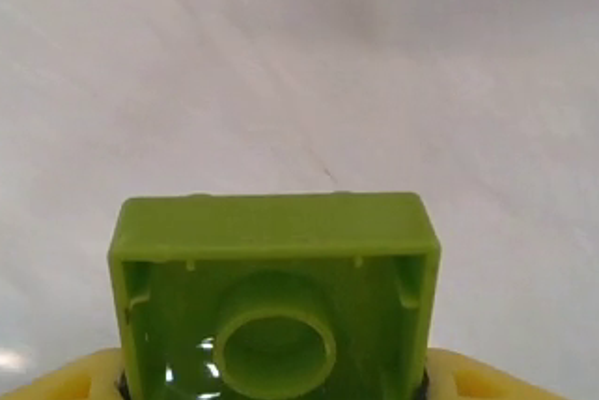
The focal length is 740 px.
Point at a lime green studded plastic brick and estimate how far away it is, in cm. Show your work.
Location: (275, 322)
Opposite edges: (127, 379), (420, 379)
Size in pixels = 420 - 127 = 293 px
Real size ~ 3.0 cm
Depth = focal length * real size / size in pixels = 740 * 3.0 / 293 = 7.6 cm
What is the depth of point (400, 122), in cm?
19.8
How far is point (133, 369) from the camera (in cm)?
7.3
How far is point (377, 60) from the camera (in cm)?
19.6
